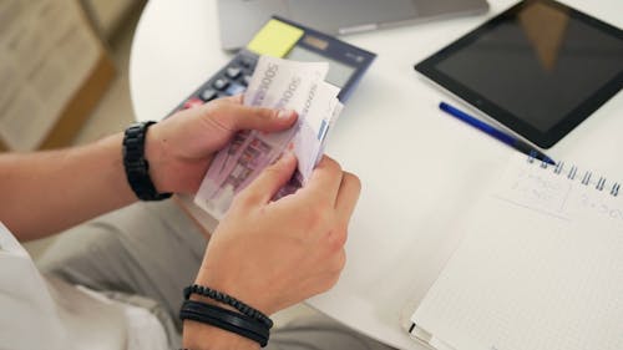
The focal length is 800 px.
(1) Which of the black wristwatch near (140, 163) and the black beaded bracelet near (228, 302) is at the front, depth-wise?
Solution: The black beaded bracelet
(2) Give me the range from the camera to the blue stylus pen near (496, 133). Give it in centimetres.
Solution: 71.3 cm
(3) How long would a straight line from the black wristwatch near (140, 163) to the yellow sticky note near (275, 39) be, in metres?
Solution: 0.180 m
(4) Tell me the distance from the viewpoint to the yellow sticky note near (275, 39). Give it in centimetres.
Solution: 78.2 cm
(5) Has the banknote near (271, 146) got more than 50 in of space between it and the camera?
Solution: No
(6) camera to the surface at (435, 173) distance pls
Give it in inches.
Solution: 27.2 in
